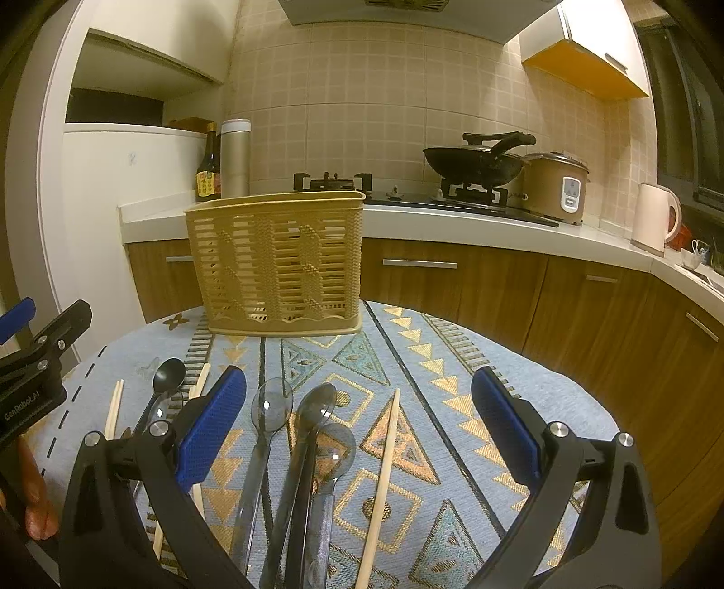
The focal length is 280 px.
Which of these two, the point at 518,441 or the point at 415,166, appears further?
the point at 415,166

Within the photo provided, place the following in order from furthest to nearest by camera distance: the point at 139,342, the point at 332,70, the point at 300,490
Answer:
the point at 332,70, the point at 139,342, the point at 300,490

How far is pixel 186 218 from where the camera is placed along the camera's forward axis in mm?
240

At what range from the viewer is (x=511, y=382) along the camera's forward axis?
0.23 m

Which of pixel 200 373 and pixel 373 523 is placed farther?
pixel 200 373

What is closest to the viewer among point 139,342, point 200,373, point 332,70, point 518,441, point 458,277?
point 518,441

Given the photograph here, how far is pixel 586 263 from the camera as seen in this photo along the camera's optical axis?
0.50 m

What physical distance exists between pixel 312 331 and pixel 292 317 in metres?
0.03

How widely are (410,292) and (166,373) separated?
450 mm

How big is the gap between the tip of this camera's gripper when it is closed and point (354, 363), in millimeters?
139

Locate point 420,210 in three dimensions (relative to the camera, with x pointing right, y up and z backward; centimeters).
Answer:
(11.2, 15.7, -49.3)

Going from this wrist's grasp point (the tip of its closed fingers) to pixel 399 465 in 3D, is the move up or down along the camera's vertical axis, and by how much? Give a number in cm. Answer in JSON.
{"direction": "down", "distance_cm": 8.0}

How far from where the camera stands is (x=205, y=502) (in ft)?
0.40

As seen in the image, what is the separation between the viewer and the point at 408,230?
19.15 inches

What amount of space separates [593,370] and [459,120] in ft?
3.38

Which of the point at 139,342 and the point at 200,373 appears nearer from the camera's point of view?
the point at 200,373

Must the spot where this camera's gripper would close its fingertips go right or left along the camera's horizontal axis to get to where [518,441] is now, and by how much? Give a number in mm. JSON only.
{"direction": "right", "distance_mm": 45}

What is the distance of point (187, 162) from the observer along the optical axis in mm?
728

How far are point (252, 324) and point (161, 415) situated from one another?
145 mm

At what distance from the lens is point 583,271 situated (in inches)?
20.19

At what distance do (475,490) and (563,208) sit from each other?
38.71 inches

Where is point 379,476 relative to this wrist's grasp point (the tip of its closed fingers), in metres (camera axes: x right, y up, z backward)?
(0.012, -0.084, -0.028)

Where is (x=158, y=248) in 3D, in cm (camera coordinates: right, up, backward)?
(-46.7, 10.8, -51.3)

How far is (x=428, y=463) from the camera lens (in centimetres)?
16.5

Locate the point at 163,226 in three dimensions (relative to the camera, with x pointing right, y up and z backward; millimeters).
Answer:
(-432, 151, -485)

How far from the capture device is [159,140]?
558 mm

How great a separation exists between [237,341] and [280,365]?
0.228 ft
